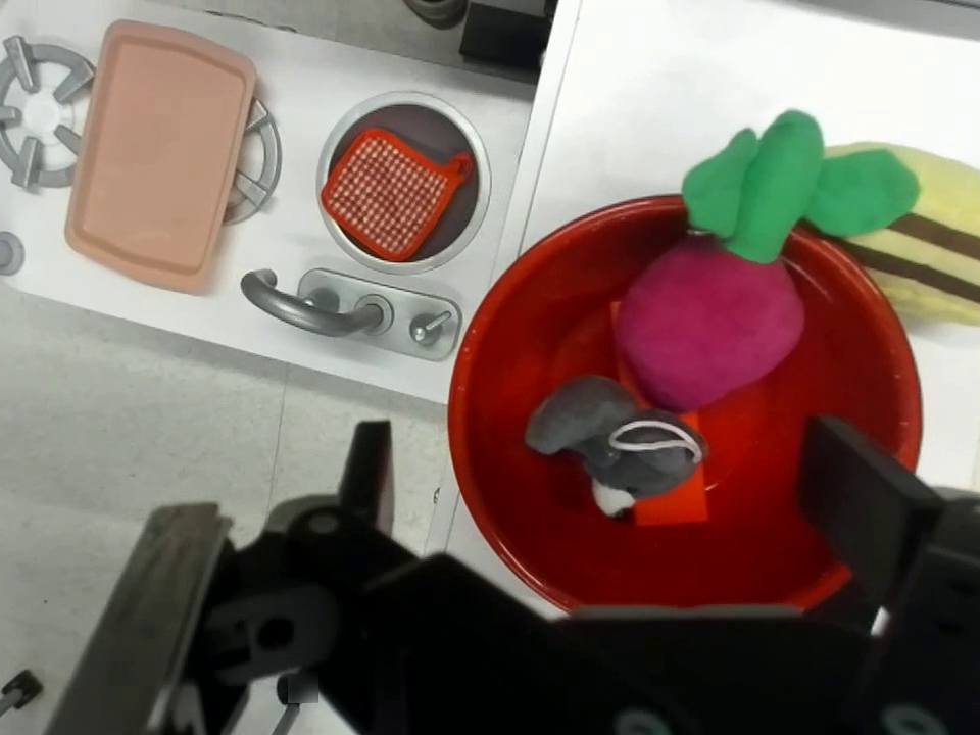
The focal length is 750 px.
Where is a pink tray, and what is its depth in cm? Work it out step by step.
Position in the image: (159, 159)
Endpoints: (82, 137), (237, 175)
Span in pixels = sqrt((237 - 82)^2 + (175 - 137)^2) = 160 px
Actual span ≈ 15.3 cm
Distance from the camera = focal length * actual span / span in pixels = 750 * 15.3 / 160 = 71.7 cm
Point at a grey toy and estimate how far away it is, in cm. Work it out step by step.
Position in the image: (645, 463)
Endpoints: (551, 394), (677, 486)
Span in pixels = sqrt((677 - 551)^2 + (486 - 394)^2) = 156 px
Actual span ≈ 5.7 cm
Distance from the camera = focal length * actual span / span in pixels = 750 * 5.7 / 156 = 27.4 cm
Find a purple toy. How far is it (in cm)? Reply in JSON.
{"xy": [711, 322], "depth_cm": 24.5}
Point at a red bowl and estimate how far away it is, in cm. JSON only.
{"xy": [762, 556], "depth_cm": 29.1}
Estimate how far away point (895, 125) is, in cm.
28.9
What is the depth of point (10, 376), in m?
1.316
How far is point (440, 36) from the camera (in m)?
1.122
